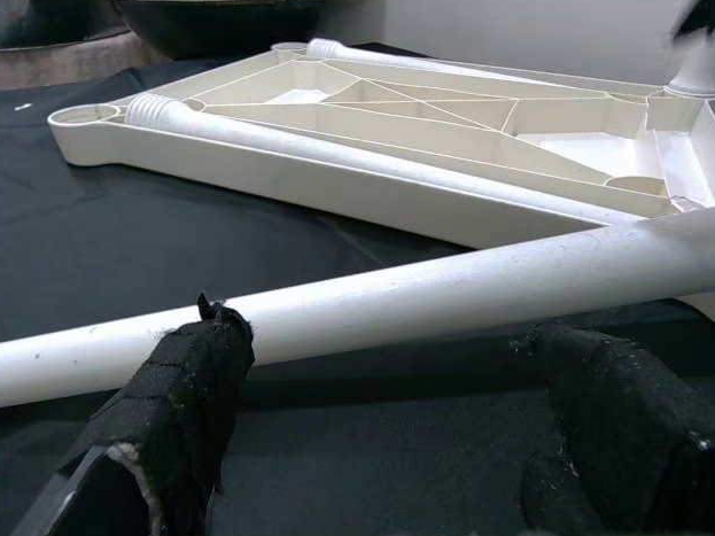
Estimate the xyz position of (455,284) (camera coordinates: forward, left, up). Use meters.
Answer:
(0.169, -0.035, -0.006)

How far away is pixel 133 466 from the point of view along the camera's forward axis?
0.199ft

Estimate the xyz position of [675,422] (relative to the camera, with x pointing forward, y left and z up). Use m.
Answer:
(0.063, -0.043, -0.021)

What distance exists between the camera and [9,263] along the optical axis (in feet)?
0.876

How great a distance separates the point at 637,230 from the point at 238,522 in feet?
0.570

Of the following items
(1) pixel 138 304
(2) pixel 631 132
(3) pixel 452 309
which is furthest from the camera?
(2) pixel 631 132

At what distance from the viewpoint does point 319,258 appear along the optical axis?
272 mm

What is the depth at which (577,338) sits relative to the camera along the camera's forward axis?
8.9 cm

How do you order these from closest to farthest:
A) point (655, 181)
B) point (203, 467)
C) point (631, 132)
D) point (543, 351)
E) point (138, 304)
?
1. point (203, 467)
2. point (543, 351)
3. point (138, 304)
4. point (655, 181)
5. point (631, 132)

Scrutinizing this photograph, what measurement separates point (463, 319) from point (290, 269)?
0.120 meters

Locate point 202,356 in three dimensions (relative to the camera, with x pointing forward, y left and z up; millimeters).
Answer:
(81, 27, -15)

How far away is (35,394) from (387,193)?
200 mm

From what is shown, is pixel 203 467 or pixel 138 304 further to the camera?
pixel 138 304

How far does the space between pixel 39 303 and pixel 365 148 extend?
0.219m

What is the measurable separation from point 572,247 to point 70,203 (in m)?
0.319

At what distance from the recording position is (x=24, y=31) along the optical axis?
75.6 cm

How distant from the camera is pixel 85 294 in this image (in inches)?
9.60

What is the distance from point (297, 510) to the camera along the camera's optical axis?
15.3 cm

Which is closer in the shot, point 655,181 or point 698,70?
point 655,181

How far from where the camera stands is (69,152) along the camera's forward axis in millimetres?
369

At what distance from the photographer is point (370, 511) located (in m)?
0.152

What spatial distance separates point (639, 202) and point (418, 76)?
1.066 feet

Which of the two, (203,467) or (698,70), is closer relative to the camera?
(203,467)
